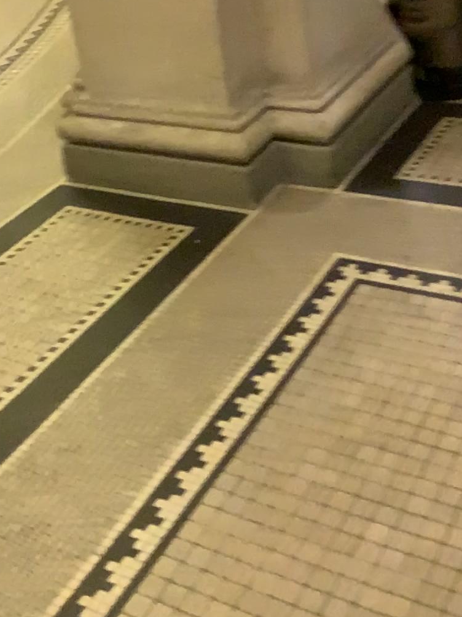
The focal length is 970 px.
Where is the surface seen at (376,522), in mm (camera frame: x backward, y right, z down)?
(-1789, 259, 376)

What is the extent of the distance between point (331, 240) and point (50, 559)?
1187 mm

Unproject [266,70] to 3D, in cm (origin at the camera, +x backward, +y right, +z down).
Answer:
(-288, 11, -72)

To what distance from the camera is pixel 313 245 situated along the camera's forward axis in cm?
261

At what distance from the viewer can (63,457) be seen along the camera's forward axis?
203 centimetres

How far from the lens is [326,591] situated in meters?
1.68

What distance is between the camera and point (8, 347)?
238 cm

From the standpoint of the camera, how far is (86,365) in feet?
7.49

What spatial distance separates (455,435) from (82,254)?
1.21 meters

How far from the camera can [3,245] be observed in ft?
9.23

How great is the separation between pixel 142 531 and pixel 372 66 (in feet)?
6.04

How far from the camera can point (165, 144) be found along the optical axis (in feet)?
9.45

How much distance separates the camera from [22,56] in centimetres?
431

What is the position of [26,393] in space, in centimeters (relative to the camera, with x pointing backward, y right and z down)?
(-222, -46, 19)

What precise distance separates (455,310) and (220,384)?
0.58 meters

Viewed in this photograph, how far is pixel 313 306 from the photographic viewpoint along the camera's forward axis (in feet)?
7.80
